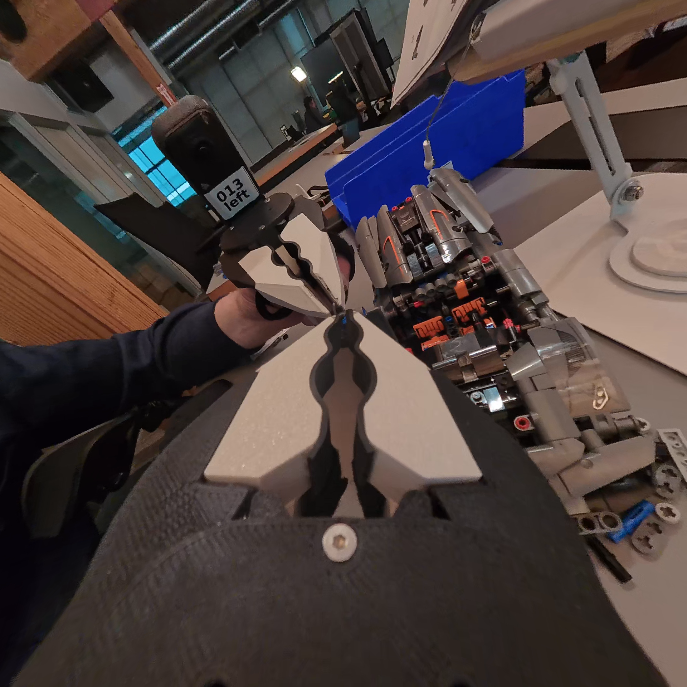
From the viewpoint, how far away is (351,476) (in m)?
0.219

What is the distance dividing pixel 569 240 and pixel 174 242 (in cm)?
143.7

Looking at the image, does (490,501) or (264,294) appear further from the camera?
(264,294)

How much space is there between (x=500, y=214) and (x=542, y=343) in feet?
0.851

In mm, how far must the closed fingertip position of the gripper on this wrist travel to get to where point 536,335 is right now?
112

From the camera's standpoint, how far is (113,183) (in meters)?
3.815

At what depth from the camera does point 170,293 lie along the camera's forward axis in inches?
158.34

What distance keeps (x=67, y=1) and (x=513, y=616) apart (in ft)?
18.774

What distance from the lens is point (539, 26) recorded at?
146mm

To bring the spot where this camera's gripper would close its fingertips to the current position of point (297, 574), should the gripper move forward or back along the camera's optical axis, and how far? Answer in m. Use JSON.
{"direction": "back", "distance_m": 0.107}

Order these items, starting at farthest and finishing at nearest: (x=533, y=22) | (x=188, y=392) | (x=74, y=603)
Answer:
1. (x=188, y=392)
2. (x=533, y=22)
3. (x=74, y=603)

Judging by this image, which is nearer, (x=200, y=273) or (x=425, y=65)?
(x=425, y=65)

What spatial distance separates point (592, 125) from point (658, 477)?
0.233 meters

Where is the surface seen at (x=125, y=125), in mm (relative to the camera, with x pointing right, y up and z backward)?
(-3465, 3471, -4580)

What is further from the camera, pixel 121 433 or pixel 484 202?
pixel 484 202

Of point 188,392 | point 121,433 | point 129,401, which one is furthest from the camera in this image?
point 188,392

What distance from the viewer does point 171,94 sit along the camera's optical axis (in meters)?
3.750

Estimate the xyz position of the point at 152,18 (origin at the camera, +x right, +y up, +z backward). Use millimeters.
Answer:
(-2493, 4241, -3765)

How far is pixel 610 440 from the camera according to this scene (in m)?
0.134

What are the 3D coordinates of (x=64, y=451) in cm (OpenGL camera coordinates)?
(-26.7, -10.4, -27.6)

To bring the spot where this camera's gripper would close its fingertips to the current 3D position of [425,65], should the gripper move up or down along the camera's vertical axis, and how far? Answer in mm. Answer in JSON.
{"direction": "up", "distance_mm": 214}

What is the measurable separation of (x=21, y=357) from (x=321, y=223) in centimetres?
37.2

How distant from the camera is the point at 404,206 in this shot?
0.903 ft

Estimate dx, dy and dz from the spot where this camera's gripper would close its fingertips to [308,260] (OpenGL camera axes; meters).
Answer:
(-0.023, 0.038, -0.031)

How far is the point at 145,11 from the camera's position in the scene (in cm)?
365.2

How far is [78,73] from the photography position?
387.8 centimetres

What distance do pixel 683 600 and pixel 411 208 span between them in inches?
10.97
